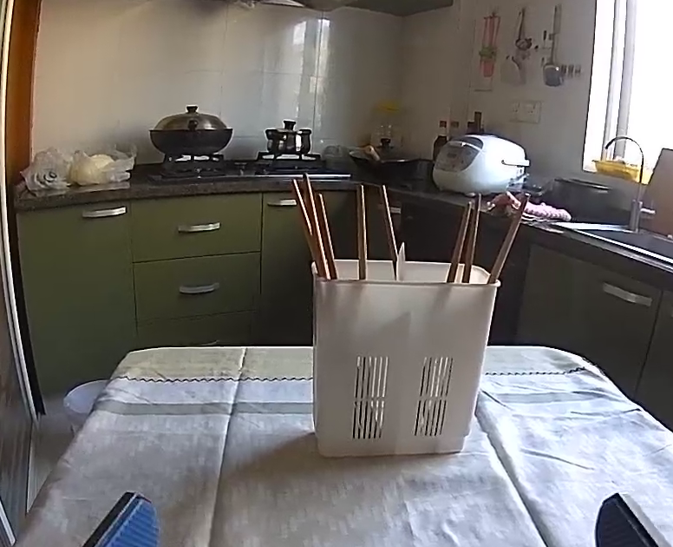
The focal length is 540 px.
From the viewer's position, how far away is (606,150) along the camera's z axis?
1749mm

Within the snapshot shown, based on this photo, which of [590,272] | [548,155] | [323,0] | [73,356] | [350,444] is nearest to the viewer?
[350,444]

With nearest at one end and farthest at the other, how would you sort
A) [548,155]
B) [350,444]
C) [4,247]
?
1. [350,444]
2. [4,247]
3. [548,155]

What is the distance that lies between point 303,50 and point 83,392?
173.6 cm

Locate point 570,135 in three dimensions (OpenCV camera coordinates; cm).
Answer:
(84.0, -52.9, 178.9)

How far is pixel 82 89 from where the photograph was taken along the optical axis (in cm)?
197.1

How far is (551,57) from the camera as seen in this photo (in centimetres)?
182.4

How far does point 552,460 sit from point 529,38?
6.371 feet

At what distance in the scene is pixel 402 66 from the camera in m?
2.549

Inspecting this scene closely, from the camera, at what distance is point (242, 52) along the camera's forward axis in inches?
87.99

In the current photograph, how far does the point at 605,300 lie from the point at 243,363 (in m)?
0.843

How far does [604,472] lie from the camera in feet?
1.359

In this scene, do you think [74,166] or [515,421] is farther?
[74,166]

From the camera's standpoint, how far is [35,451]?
148.4cm

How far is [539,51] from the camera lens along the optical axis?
187.0 cm

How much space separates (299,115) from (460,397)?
7.139 ft

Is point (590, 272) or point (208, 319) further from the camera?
point (208, 319)

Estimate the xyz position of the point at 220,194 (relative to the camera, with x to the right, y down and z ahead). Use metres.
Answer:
(-0.402, -0.278, 1.821)

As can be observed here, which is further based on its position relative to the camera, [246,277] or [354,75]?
[354,75]

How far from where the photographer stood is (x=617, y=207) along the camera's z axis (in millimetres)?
1566

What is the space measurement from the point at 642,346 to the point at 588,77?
1146 millimetres

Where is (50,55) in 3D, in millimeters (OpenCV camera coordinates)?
(-1191, -947, 1874)

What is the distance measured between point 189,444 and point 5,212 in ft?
4.503
